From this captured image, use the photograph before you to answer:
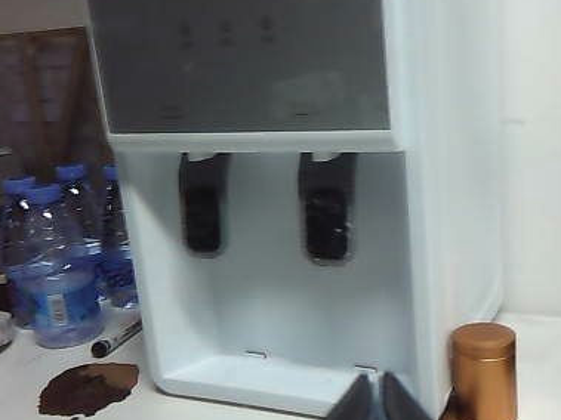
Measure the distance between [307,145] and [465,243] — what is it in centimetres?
15.8

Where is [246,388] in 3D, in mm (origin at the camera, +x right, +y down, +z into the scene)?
(-26, 141, 541)

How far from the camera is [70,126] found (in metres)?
2.067

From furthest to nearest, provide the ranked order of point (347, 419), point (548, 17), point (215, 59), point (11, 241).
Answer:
point (11, 241)
point (548, 17)
point (215, 59)
point (347, 419)

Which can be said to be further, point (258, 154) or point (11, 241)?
point (11, 241)

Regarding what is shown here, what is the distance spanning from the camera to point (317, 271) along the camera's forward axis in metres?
0.532

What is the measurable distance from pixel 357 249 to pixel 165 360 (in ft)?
0.645

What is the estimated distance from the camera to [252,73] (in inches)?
17.48

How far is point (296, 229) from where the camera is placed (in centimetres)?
52.9

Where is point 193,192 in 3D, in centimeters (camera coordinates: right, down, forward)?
(-6.4, -1.3, 51.3)

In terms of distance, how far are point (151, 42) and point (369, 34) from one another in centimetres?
15.8

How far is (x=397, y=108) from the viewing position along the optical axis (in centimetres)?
40.5

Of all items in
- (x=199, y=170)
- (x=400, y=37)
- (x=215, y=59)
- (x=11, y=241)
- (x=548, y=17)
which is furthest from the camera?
(x=11, y=241)

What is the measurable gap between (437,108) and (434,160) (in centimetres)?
3.5

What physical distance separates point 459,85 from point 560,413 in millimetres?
254

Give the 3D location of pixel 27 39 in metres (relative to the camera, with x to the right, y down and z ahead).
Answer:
(-0.732, -0.499, 2.087)

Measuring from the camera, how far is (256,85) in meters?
0.445

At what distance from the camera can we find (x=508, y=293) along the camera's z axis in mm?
660

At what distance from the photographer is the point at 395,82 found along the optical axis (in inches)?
15.80

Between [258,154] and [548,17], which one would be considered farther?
[548,17]

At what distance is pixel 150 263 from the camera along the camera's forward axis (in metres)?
0.557

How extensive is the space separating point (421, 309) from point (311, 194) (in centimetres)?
10.8

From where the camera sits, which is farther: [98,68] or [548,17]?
[548,17]
